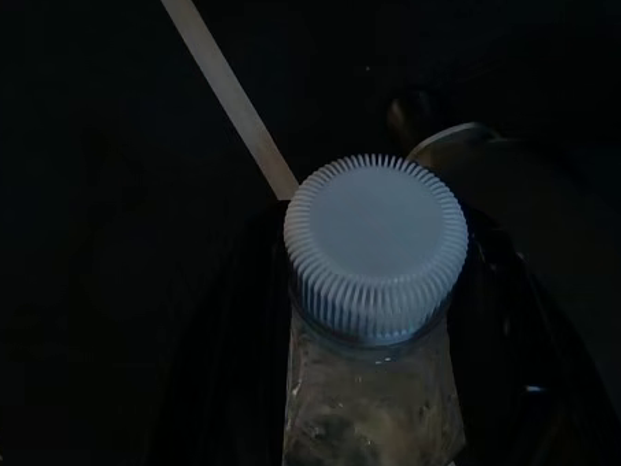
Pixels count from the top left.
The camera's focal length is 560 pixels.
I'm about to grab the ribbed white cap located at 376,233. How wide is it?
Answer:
3 centimeters
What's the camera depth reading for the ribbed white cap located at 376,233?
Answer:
8 centimeters
